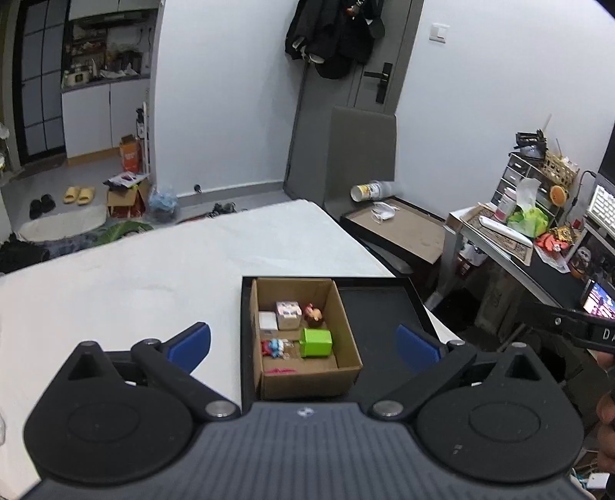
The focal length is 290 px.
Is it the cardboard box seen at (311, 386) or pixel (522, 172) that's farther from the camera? pixel (522, 172)
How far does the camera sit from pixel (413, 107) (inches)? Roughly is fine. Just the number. 42
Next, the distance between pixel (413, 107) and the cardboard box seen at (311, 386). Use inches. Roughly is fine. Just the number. 46
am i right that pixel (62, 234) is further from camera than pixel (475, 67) yep
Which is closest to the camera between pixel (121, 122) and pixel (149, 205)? pixel (149, 205)
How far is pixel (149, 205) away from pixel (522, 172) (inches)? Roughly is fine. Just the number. 68
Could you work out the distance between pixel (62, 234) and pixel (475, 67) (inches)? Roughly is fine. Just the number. 87
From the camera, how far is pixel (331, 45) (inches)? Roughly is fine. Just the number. 45
